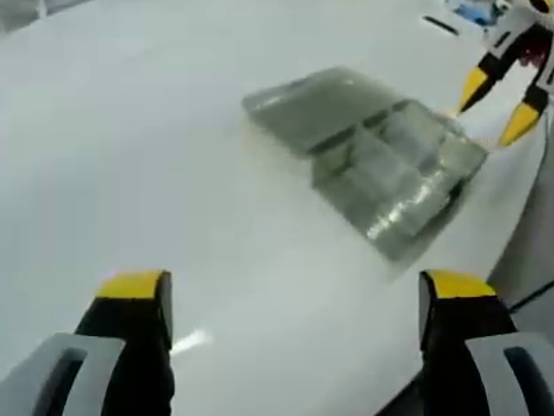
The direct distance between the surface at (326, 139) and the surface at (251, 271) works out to 149 mm.
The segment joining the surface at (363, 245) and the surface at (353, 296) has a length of 48 mm.
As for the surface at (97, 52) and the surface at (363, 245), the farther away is the surface at (97, 52).
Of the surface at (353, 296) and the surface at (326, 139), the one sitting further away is the surface at (326, 139).
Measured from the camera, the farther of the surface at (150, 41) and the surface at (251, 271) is the surface at (150, 41).
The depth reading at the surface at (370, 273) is 238 mm.
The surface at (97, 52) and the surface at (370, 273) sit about 585 mm from each other.
